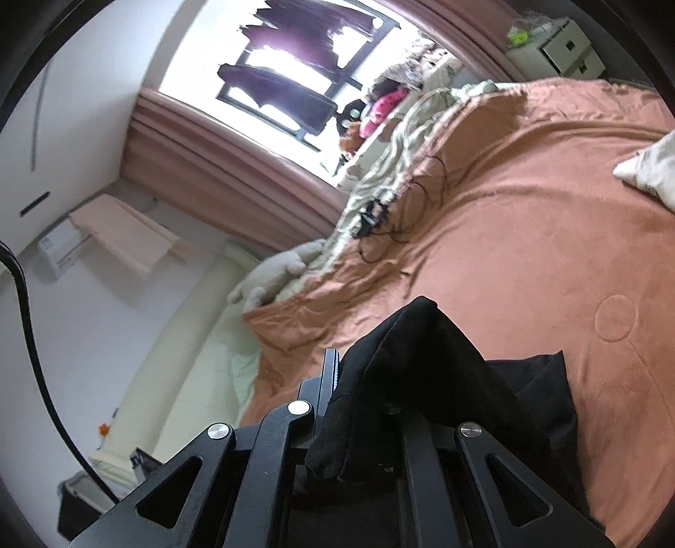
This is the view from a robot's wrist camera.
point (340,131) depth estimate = 185 cm
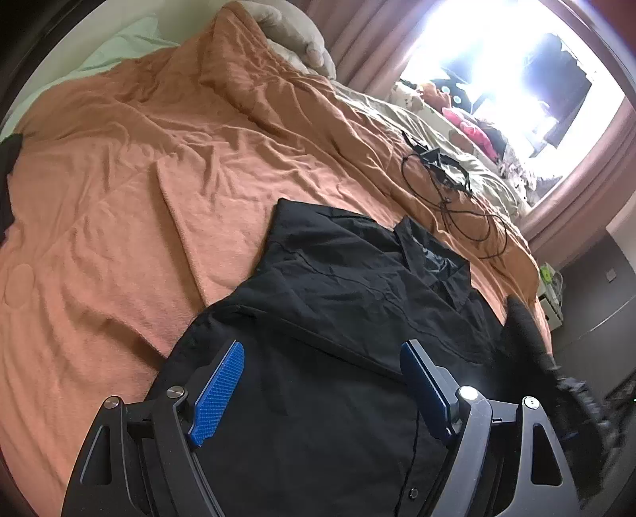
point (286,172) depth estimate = 38 cm
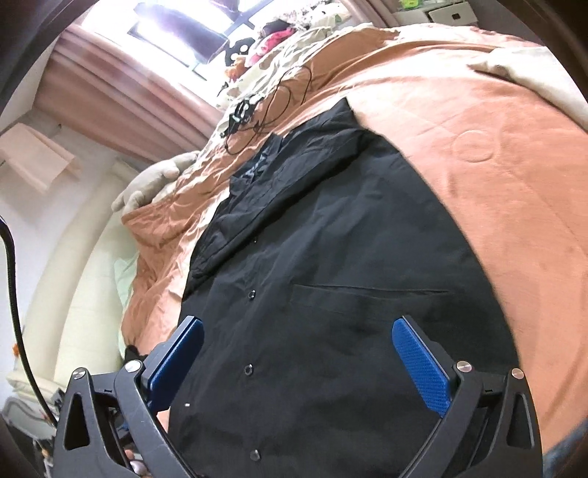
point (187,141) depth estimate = 136 cm
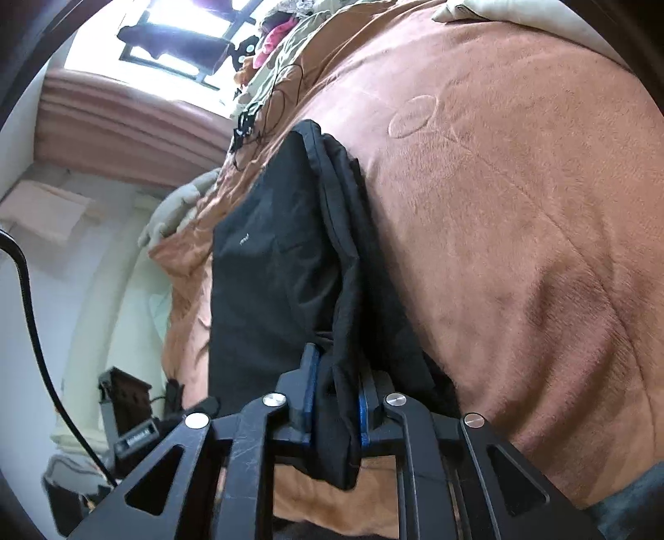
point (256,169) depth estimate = 65 cm
